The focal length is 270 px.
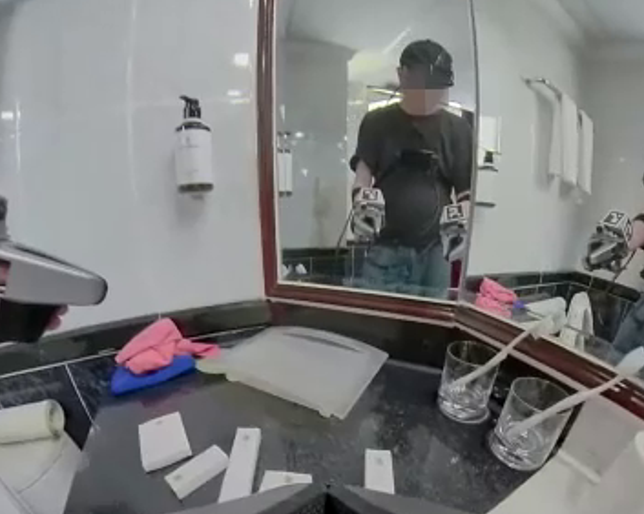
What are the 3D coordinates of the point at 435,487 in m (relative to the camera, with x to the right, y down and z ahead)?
(0.125, 0.238, 0.211)

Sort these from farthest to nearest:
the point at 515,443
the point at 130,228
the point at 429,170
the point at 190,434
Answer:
the point at 130,228
the point at 429,170
the point at 190,434
the point at 515,443

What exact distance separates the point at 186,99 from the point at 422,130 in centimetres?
38.4

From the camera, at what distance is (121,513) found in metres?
0.166

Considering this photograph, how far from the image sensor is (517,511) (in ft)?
0.537

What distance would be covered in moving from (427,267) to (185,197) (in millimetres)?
460

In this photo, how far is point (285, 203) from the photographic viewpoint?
55.9 cm

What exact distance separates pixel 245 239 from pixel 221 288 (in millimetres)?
114

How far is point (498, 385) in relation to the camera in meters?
0.352

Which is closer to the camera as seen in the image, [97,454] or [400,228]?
[97,454]

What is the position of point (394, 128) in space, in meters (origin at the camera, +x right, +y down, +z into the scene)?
(0.116, -0.215, 0.454)

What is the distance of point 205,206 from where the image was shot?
0.533 m

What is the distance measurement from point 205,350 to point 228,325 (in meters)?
0.079

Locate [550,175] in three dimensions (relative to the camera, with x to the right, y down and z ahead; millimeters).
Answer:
(946, -405, 1010)

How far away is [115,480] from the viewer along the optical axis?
20.7 cm

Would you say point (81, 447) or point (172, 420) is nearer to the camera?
point (172, 420)

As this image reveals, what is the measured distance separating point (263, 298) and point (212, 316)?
117 millimetres

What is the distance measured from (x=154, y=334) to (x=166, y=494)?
337 mm

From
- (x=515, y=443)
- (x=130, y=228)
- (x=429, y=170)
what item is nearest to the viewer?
(x=515, y=443)

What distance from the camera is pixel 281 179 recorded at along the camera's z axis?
1.819 ft

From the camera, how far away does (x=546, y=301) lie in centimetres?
115.6

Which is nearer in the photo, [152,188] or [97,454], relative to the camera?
[97,454]

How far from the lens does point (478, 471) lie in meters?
0.225
